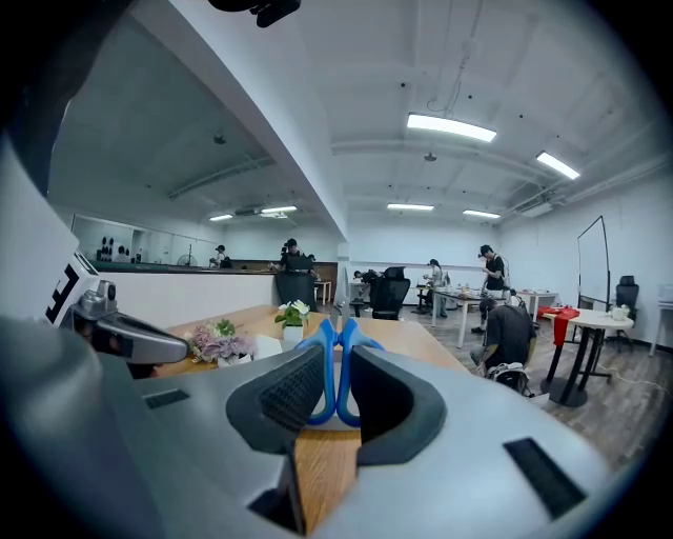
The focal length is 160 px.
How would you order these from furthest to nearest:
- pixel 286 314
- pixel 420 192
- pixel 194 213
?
pixel 194 213 > pixel 420 192 > pixel 286 314

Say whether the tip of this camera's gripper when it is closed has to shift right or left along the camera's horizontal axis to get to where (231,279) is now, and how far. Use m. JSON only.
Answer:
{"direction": "left", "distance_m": 0.552}

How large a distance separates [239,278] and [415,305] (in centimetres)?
504.2

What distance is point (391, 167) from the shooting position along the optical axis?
3182 millimetres

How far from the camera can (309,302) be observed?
4.686 ft

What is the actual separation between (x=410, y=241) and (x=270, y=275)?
4844 millimetres

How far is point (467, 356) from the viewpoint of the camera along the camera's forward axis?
1638 millimetres

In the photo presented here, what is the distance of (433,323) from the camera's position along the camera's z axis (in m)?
2.938

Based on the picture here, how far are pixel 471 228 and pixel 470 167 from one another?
8.581ft

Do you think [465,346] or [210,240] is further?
[210,240]

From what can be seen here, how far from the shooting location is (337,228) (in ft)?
12.701

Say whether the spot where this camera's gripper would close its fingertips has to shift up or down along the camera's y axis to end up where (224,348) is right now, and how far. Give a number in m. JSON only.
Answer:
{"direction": "down", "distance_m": 0.078}

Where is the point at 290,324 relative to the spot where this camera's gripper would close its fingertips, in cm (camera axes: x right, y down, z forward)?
(-14.7, 12.4, 37.8)

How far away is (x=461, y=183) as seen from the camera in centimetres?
322.3

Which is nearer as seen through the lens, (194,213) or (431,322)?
(431,322)

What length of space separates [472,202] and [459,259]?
72.40 inches

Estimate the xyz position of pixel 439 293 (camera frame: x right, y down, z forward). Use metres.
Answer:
(1.881, 0.444, 2.688)

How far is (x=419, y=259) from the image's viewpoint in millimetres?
4816

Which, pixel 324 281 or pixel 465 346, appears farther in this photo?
pixel 324 281

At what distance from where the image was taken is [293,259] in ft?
4.246

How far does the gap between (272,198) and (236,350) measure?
532.5 cm

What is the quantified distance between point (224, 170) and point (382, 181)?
398.5cm

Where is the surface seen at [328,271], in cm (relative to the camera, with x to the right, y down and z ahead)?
(-34.2, 5.3, 535.1)

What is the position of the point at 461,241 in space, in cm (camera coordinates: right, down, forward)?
(407.7, -93.1, 451.3)

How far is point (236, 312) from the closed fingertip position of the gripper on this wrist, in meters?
0.860

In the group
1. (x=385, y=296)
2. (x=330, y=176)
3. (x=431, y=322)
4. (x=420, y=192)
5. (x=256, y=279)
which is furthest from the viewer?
(x=420, y=192)

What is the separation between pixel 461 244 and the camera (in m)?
4.508
